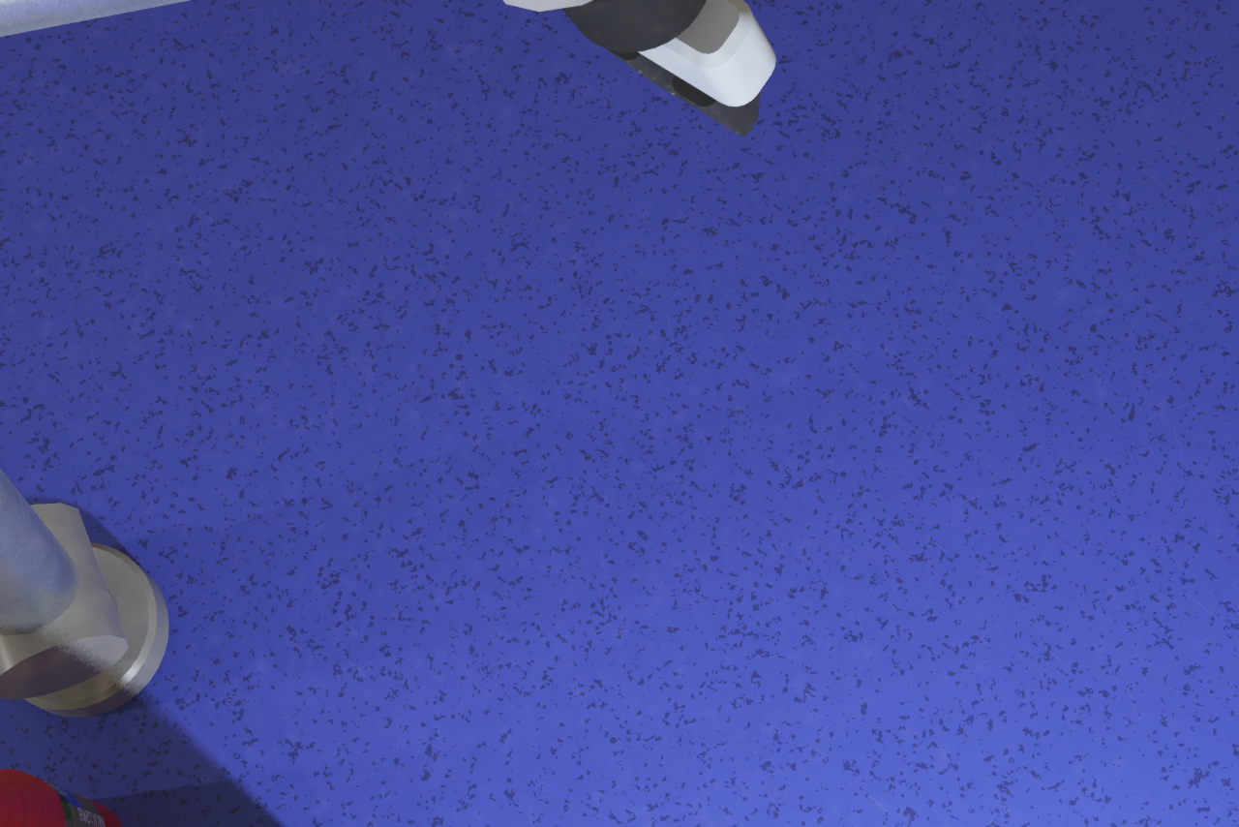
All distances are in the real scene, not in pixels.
Next, the distance between the spot at pixel (861, 712) and the spot at pixel (757, 824). Answer: The distance is about 10 cm.
Of the spot at pixel (55, 192) and the spot at pixel (45, 651), which sits deeper in the scene? Answer: I'd go with the spot at pixel (55, 192).
Where along the depth axis is the spot at pixel (757, 824), counting from the camera? Answer: Close to 123 cm.
Report the depth value at the spot at pixel (165, 628). Answer: Around 129 cm.
Let me know the depth of the spot at pixel (861, 712). Answer: Somewhere near 125 cm.
